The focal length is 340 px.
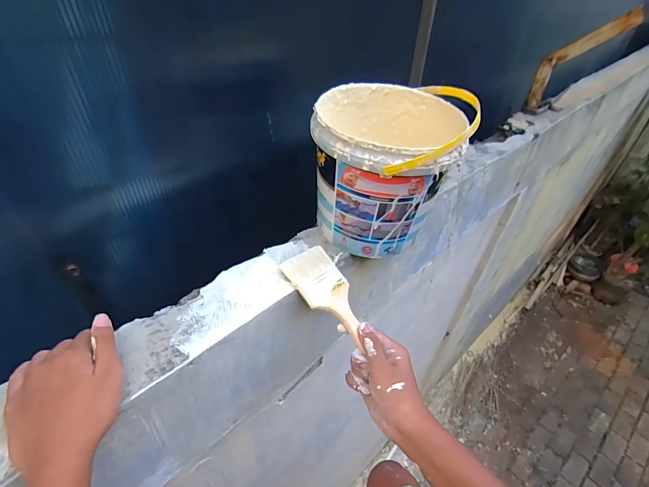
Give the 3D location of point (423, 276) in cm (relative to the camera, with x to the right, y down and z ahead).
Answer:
(24.9, 8.4, 85.8)

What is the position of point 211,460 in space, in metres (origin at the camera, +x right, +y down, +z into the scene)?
(-0.181, 0.351, 0.538)

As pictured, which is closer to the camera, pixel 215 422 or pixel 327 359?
pixel 215 422

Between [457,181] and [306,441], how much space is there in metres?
0.72

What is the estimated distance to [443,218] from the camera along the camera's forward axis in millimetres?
728

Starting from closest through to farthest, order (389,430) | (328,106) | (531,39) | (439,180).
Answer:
(389,430)
(439,180)
(328,106)
(531,39)

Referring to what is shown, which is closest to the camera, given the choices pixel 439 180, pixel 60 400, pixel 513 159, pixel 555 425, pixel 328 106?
pixel 60 400

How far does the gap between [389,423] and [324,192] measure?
0.31m

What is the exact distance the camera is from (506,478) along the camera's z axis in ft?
6.05

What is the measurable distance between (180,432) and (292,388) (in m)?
0.25

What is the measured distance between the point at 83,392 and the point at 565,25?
146.5 cm

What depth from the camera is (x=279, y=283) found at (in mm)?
460

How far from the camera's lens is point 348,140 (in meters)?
0.40

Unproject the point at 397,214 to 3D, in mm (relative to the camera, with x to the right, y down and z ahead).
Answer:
(98, -38, 458)

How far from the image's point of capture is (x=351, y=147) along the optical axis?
395 mm

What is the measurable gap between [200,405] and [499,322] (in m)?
2.63

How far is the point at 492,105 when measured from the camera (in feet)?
3.12

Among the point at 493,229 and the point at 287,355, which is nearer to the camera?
the point at 287,355

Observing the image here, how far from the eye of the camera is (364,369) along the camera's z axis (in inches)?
16.71

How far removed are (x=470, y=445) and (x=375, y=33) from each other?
86.37 inches

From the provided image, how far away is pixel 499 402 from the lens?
2151 mm

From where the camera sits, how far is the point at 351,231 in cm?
49.1

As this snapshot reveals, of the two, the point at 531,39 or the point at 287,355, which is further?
the point at 531,39
